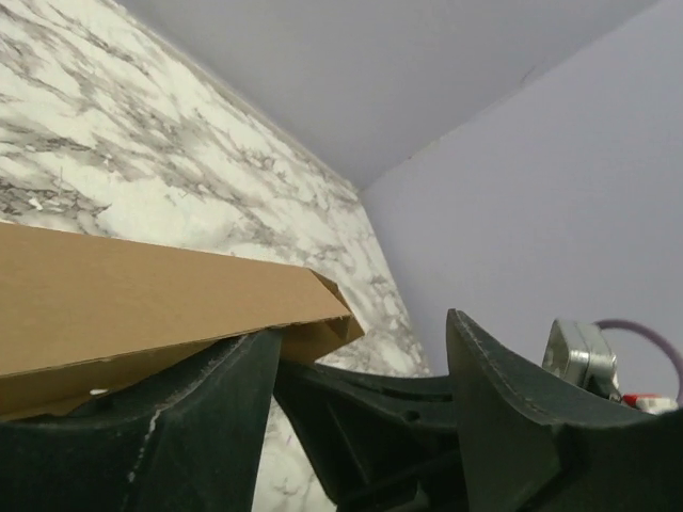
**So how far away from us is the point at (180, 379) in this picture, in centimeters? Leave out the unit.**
9

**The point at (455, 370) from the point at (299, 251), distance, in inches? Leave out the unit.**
19

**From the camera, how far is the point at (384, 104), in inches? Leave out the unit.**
32

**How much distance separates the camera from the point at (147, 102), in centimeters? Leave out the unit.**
48

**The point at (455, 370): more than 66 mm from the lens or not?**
yes

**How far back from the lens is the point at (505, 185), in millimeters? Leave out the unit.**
846

